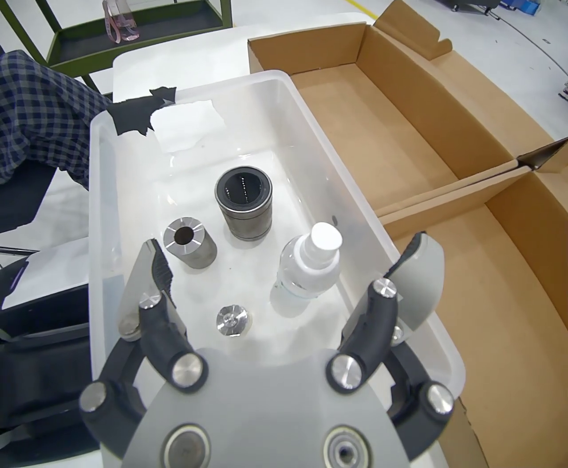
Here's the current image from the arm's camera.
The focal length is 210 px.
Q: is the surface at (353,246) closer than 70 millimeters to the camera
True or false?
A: False
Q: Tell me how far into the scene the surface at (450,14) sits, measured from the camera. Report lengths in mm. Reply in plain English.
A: Approximately 2147 millimeters.
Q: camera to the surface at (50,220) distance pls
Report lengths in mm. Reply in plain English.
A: 860 millimeters.
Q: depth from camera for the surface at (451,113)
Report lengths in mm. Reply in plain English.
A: About 261 millimeters.
